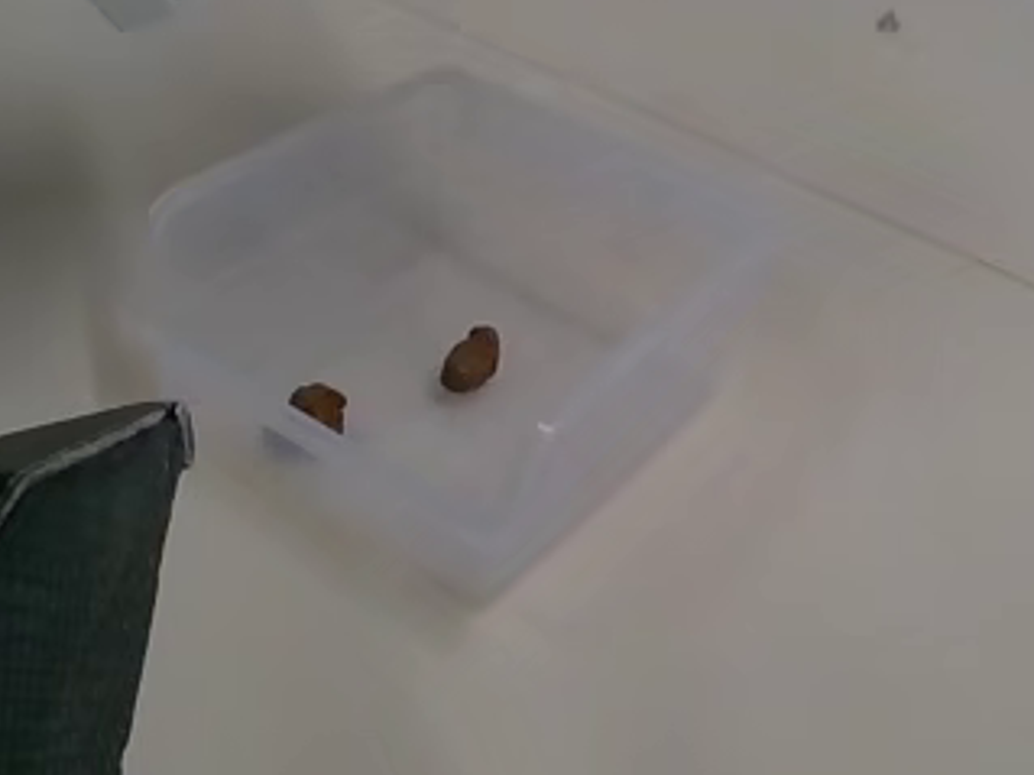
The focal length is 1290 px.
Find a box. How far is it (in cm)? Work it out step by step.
Location: (338, 254)
Opposite edges: (166, 197), (683, 421)
Apparent span = √((683 - 166)² + (421 - 197)²) = 563 px
Physical span ≈ 14.7 cm
Depth = focal length · physical span / apparent span = 1290 · 14.7 / 563 = 33.7 cm
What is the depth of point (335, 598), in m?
0.253
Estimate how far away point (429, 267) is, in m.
0.347
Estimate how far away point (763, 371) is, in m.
0.326
